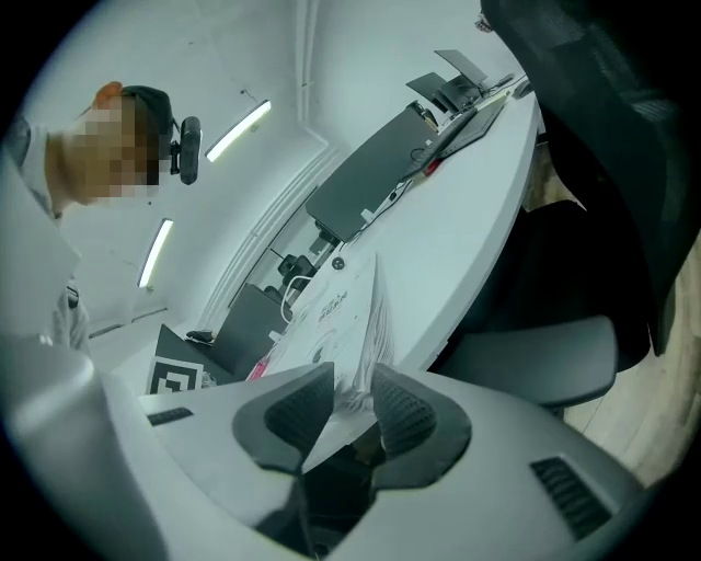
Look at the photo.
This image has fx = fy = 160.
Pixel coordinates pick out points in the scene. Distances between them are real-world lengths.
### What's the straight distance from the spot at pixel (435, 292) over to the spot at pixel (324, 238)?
294.4 centimeters.

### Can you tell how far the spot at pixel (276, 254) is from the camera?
360.3 centimeters.

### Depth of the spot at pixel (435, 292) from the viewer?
14.5 centimeters.

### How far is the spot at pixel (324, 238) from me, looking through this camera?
291.3 centimeters.

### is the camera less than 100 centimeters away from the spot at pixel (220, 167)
No.

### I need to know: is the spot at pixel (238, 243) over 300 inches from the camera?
No.

